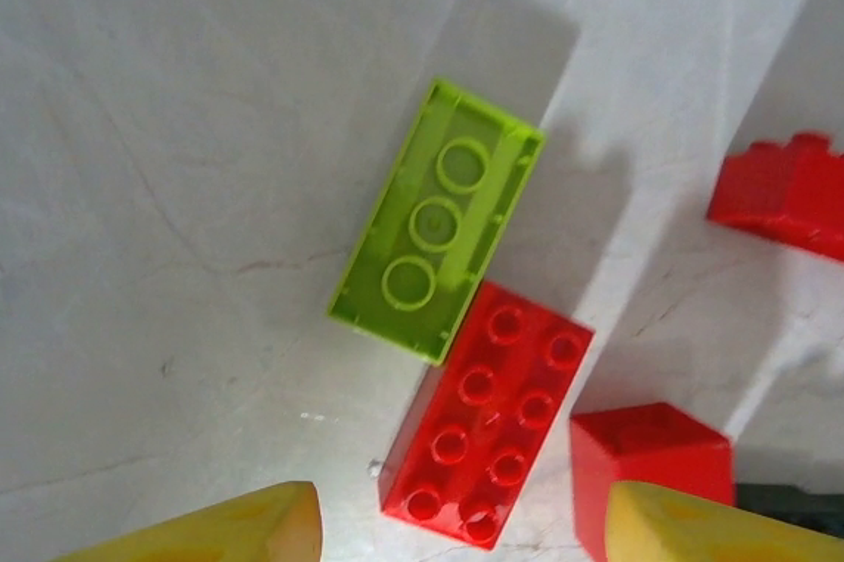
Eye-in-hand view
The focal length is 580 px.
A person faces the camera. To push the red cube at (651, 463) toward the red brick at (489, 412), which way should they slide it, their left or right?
right
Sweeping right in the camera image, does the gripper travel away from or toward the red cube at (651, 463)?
toward
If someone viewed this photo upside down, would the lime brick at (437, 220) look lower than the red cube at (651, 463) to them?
yes
